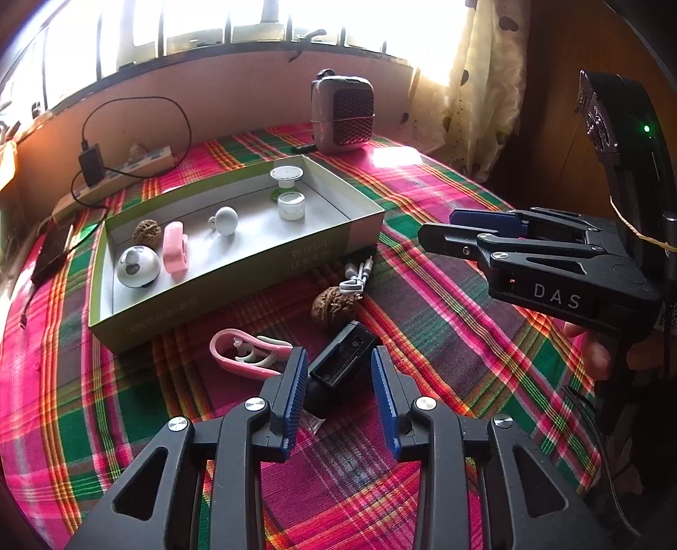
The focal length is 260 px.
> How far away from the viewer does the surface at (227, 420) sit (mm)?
68 millimetres
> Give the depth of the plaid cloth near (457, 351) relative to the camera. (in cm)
16.7 centimetres
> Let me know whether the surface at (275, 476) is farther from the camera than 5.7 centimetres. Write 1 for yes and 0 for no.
1
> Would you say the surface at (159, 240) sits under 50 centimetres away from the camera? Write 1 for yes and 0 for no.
1
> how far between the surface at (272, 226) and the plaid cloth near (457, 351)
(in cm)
19.2 centimetres
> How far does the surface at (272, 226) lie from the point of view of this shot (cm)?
23.7 centimetres
